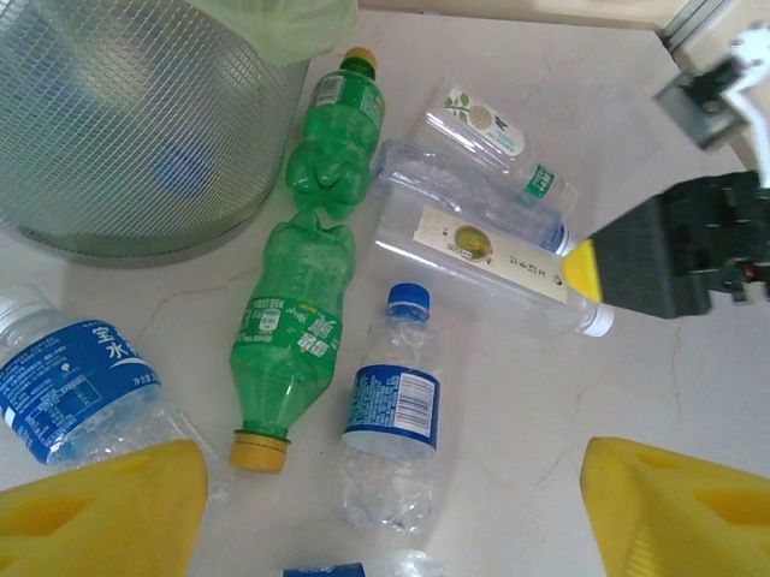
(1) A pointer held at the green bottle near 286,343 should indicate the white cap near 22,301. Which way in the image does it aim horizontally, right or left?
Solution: Left
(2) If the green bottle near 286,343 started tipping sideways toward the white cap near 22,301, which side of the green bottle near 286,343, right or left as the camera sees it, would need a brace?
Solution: Left
